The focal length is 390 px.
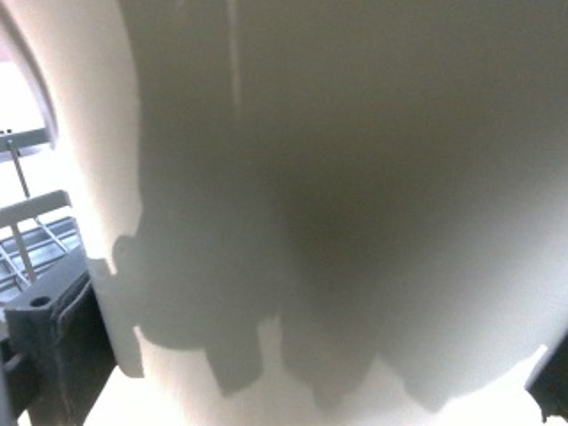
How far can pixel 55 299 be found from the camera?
0.062m

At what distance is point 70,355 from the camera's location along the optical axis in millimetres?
64

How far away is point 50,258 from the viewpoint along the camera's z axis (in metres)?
0.268

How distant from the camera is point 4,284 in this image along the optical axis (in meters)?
0.220

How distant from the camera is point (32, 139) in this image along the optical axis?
0.237 metres

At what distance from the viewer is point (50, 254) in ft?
0.894

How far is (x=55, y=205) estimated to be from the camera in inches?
6.64

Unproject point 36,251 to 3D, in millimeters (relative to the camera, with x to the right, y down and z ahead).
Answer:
(-180, 28, 271)

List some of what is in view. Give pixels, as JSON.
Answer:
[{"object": "rack", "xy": [0, 238]}]

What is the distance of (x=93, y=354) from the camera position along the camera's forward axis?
7.0 centimetres
